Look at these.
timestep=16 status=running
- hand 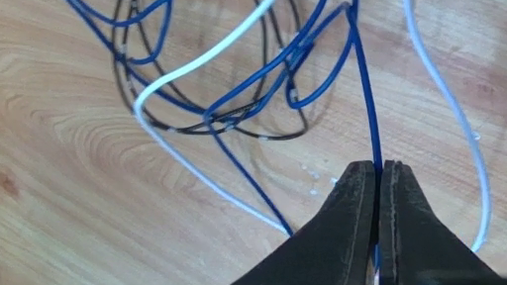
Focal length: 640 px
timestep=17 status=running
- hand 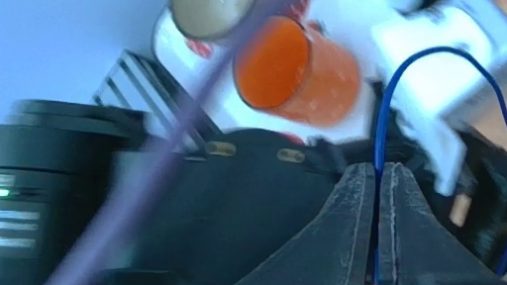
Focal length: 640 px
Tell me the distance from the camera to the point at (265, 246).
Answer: 19.5 cm
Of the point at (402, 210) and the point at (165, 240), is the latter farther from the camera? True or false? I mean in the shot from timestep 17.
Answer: true
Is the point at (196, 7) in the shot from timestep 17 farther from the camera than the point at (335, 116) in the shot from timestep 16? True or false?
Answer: true
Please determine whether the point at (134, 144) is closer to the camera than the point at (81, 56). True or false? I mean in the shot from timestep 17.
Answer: true
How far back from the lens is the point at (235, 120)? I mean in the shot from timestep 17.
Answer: 69.6 cm
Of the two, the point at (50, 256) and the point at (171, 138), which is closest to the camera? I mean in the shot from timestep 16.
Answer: the point at (171, 138)
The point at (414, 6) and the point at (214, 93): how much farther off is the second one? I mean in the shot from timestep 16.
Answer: 6.1 cm
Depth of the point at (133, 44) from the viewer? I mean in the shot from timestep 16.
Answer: 25.0 cm
